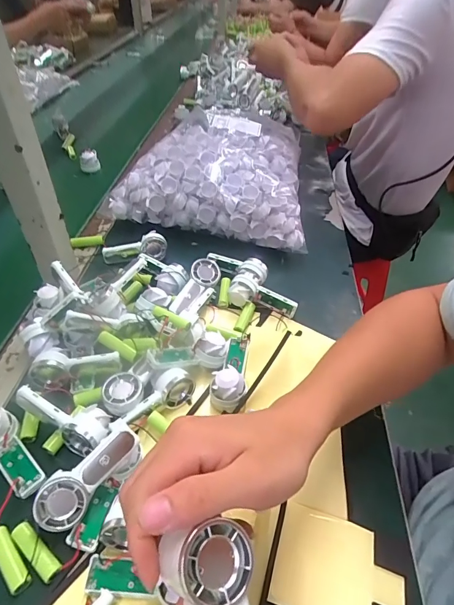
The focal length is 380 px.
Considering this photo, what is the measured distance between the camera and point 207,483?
7.83 inches

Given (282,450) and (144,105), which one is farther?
(144,105)

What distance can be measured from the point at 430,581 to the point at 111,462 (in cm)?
34.4

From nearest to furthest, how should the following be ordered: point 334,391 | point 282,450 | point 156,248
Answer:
point 282,450 → point 334,391 → point 156,248

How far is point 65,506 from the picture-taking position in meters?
0.307

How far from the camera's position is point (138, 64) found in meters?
1.373

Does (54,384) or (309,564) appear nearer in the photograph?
(309,564)

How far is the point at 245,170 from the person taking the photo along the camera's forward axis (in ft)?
1.895

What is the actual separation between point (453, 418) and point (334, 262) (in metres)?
0.939

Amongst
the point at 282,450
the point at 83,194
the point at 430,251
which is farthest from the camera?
the point at 430,251

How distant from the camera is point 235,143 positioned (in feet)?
1.931

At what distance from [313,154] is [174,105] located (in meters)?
0.380

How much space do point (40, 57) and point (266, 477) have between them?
1.456m

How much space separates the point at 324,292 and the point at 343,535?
1.012 feet

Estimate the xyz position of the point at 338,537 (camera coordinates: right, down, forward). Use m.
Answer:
(0.095, 0.201, 0.323)

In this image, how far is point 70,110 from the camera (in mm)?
1270

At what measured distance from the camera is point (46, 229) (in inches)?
17.93

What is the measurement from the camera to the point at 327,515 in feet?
1.094

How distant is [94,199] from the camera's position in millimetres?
775

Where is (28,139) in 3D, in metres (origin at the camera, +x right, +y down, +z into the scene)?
(-0.208, -0.170, 0.395)

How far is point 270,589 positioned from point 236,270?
36.5 centimetres

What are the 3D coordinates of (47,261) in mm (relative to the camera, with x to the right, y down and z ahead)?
(-228, -52, 480)

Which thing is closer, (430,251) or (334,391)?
(334,391)
